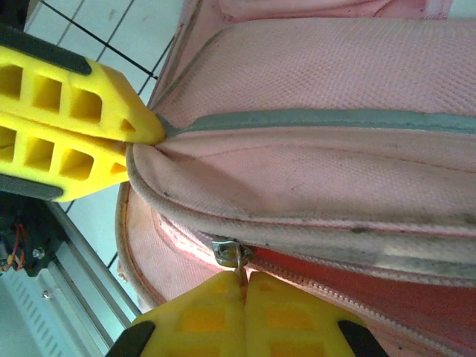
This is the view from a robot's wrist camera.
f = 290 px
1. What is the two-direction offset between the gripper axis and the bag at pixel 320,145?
1.0 inches right, then 1.5 inches up
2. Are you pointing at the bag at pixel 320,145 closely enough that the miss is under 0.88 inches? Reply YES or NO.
NO
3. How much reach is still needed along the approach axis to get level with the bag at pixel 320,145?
~1.1 inches
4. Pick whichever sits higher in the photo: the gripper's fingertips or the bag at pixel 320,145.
the bag at pixel 320,145
